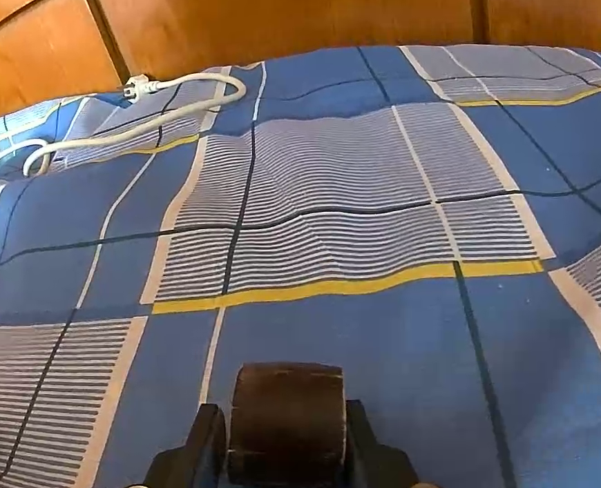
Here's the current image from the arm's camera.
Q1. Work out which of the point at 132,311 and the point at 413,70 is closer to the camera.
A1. the point at 132,311

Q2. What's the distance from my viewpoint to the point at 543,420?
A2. around 98 mm

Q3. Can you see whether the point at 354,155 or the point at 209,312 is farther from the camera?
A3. the point at 354,155

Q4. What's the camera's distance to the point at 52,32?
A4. around 378 mm

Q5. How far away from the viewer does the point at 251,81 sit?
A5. around 356 mm

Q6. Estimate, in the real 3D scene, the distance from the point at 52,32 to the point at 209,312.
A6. around 422 mm

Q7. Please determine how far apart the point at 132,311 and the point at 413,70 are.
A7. around 279 mm

